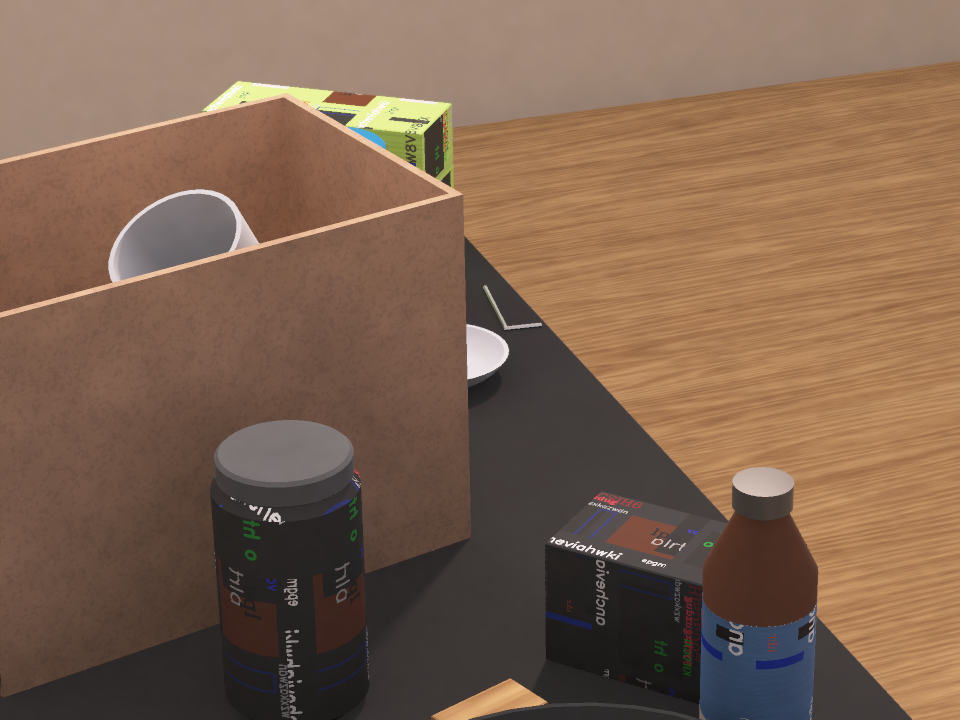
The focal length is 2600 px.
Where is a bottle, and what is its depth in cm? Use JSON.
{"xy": [759, 608], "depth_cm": 126.6}
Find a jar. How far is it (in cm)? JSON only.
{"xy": [290, 571], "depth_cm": 132.0}
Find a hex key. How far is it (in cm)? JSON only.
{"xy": [501, 318], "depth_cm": 181.2}
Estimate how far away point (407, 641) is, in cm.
144.4
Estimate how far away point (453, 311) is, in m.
1.48
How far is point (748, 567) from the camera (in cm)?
126.5
